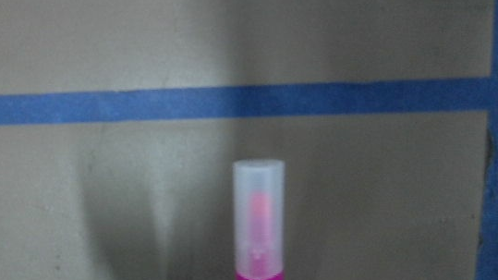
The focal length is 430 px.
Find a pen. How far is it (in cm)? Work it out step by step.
Position in the image: (259, 179)
Opposite edges: (236, 270), (283, 270)
Span in the image = 283 - 236 = 47 px
Real span ≈ 1.5 cm
Distance from the camera = focal length · real span / span in the image = 430 · 1.5 / 47 = 13.7 cm
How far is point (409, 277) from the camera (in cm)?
14.5
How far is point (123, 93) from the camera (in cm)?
14.0
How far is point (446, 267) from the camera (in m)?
0.14
